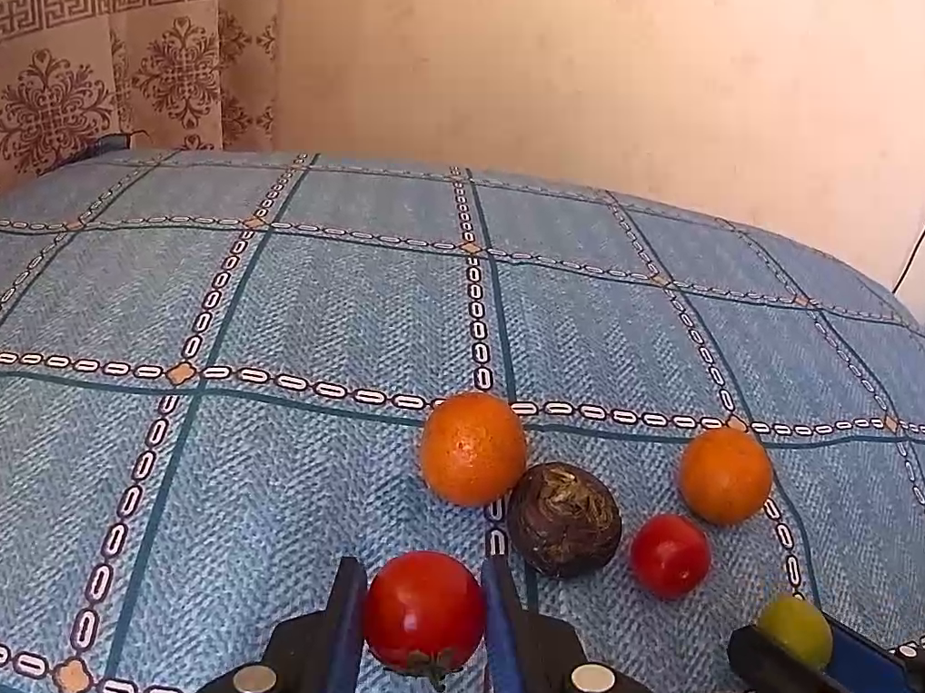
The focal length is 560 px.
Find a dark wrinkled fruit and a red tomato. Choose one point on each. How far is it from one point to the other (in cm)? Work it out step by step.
Dark wrinkled fruit: pixel (562, 509), depth ≈ 17.4 cm
Red tomato: pixel (426, 603), depth ≈ 11.0 cm
Offset across the image ≈ 4.5 cm
Depth offset = 17.4 - 11.0 = 6.4 cm
Distance = sqrt(offset across the image^2 + depth offset^2) = sqrt(4.5^2 + 6.4^2) = 7.8 cm
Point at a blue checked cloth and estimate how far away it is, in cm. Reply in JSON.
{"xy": [113, 443], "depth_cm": 18.8}
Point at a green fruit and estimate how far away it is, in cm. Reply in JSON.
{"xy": [794, 624], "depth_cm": 14.8}
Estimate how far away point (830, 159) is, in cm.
85.0
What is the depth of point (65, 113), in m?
0.39
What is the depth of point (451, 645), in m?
0.11
